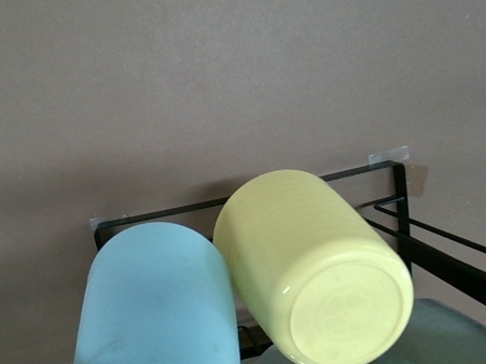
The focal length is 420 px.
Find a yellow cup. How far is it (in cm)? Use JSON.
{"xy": [328, 290], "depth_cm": 14.9}
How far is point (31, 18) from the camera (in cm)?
26.2
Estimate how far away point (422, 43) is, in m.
0.287
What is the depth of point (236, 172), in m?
0.301
